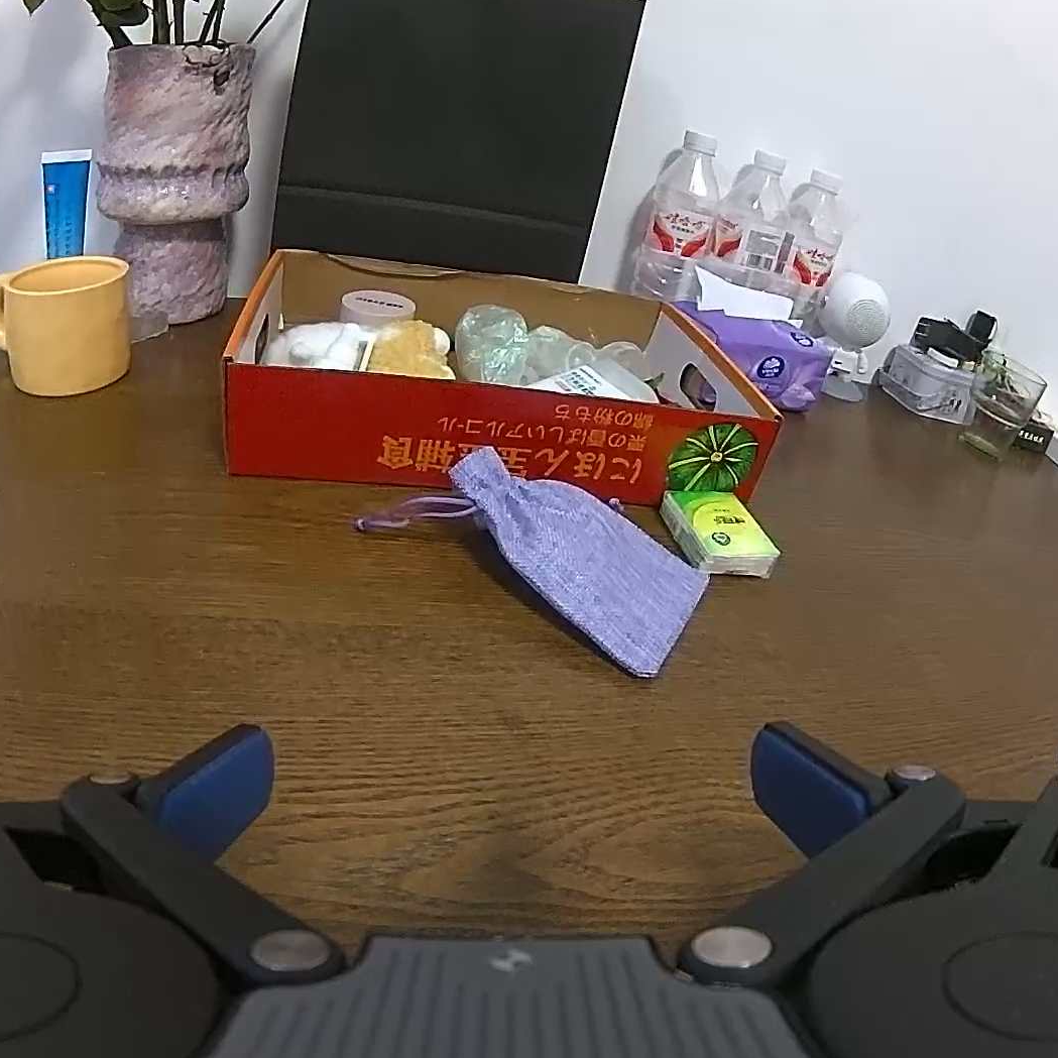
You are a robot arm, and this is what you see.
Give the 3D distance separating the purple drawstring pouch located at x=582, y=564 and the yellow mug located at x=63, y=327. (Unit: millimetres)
approximately 365 mm
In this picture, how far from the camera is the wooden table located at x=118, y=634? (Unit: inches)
approximately 11.4 in
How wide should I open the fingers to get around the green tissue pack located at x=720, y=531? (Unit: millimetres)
approximately 60 mm
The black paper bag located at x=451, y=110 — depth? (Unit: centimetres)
approximately 49.5 cm
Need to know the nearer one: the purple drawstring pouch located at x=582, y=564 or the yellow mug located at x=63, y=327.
the purple drawstring pouch
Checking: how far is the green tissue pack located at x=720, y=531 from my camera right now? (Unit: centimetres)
approximately 41.3 cm
